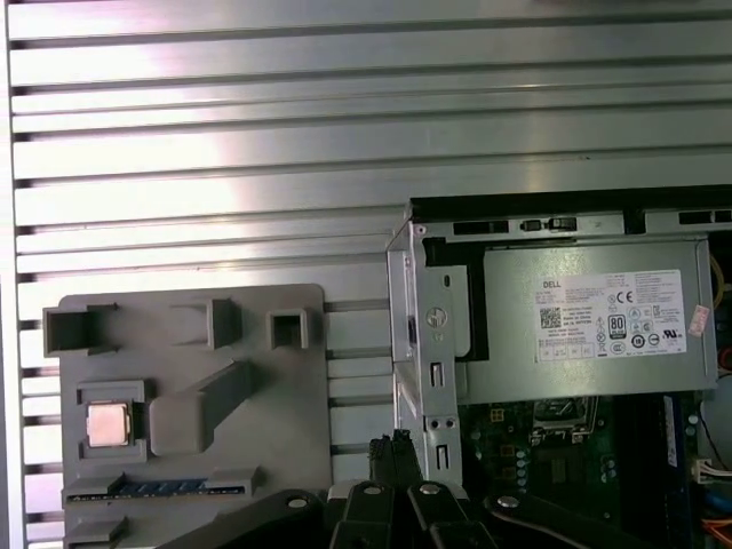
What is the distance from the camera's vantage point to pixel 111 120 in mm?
384

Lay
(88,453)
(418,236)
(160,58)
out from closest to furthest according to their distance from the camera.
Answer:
(418,236)
(88,453)
(160,58)

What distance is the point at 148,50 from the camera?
38.7cm

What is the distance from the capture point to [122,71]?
38.6 cm

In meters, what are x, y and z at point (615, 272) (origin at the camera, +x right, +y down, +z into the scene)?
(0.126, -0.004, 0.228)

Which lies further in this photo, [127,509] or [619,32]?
[619,32]

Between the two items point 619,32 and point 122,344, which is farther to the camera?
point 619,32

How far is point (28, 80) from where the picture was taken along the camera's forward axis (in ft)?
1.259

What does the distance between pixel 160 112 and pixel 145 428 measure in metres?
0.266

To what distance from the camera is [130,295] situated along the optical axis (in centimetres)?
37.4

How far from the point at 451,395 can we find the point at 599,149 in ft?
0.979

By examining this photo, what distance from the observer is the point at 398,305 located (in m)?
0.372

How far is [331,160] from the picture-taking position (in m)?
0.387

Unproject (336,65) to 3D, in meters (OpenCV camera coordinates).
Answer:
(-0.026, -0.186, 0.390)

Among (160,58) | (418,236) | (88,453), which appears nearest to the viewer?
(418,236)

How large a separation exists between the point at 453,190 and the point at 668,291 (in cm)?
19.7

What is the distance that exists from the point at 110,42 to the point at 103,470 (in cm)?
36.1

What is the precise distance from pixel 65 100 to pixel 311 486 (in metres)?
0.389

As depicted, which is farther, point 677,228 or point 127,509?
point 127,509

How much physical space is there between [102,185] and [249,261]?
14.2 cm

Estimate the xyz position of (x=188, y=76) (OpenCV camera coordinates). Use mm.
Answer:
(-154, -176, 387)

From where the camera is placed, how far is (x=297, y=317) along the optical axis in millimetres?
360

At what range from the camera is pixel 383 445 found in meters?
0.158
